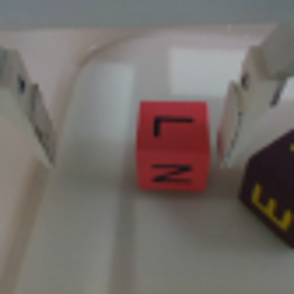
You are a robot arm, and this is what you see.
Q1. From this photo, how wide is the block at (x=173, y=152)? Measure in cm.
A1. 3 cm

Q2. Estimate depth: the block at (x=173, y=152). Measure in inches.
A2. 7 in from the camera.

